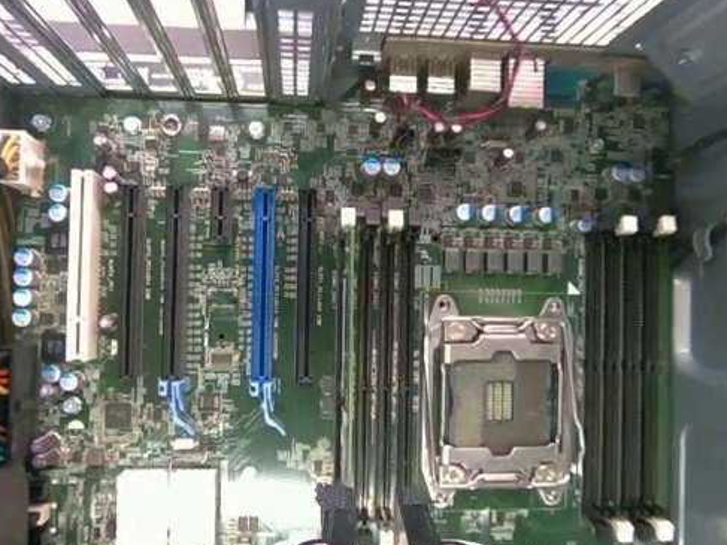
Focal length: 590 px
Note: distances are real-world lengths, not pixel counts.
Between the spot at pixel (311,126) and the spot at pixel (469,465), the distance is 182 millimeters.
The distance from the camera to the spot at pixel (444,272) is 292 millimeters.
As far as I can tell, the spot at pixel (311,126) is 289 millimeters from the camera.
